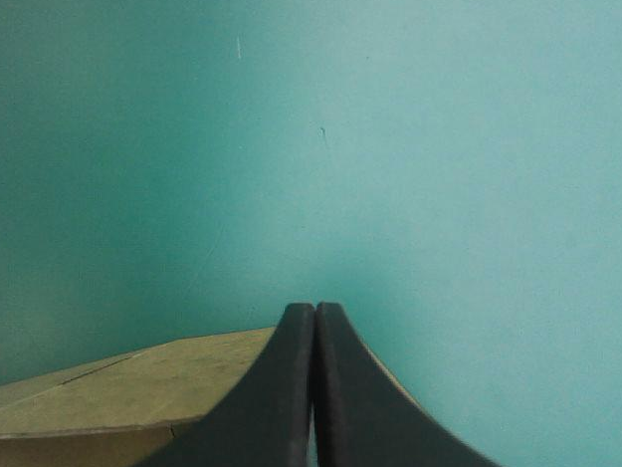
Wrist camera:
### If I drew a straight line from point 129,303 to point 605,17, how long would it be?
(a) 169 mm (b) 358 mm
(b) 358 mm

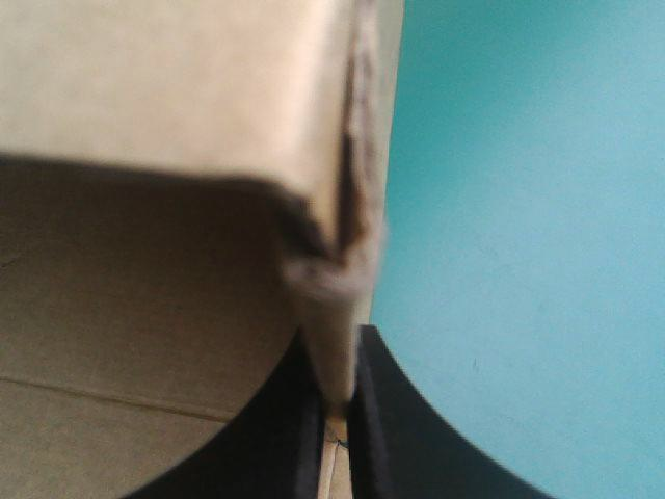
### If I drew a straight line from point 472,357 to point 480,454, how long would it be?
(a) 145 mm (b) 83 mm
(a) 145 mm

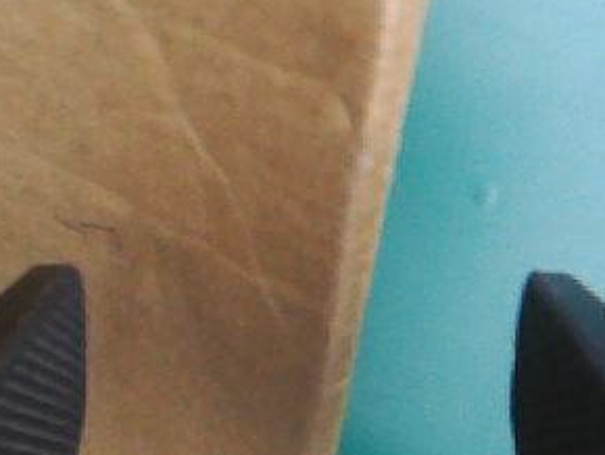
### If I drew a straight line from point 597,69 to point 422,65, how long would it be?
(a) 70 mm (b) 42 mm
(b) 42 mm

